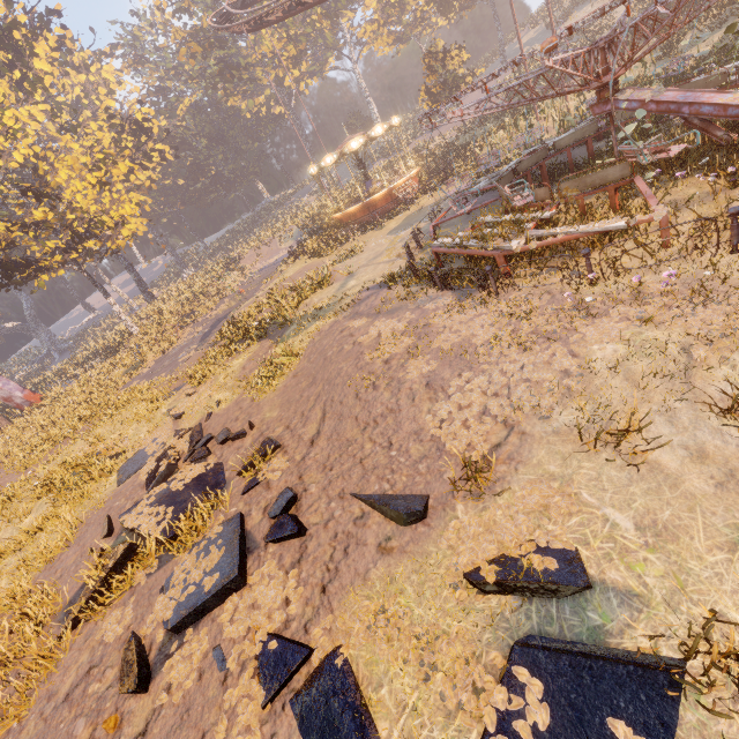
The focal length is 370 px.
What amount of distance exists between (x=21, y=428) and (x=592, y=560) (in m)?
33.4

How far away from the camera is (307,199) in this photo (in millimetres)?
60250

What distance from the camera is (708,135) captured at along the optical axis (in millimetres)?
8906

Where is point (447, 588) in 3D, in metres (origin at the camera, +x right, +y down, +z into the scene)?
(0.90, 2.52, 4.25)

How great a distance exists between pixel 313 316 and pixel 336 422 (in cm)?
732

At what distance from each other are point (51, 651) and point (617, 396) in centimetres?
1026

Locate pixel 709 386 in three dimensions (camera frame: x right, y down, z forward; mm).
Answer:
(4220, 208, 4586)

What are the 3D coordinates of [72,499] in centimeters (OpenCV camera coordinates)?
(-884, 386, 1098)

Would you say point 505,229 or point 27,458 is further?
point 27,458

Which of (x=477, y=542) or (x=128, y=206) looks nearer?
(x=477, y=542)

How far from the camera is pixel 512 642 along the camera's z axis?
3572 millimetres

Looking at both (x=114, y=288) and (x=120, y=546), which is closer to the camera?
(x=120, y=546)

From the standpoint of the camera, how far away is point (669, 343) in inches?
203

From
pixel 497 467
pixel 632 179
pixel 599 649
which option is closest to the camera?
pixel 599 649

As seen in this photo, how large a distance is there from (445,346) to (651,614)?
5.32 metres

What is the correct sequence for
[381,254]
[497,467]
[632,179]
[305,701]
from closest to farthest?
[305,701] < [497,467] < [632,179] < [381,254]

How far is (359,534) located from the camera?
17.9 feet

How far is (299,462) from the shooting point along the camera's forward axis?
24.9ft

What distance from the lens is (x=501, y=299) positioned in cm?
826

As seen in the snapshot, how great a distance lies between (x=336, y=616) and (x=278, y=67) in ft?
230

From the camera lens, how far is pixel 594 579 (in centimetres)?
367

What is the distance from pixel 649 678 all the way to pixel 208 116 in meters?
84.1

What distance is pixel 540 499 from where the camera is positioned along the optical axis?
4.54m
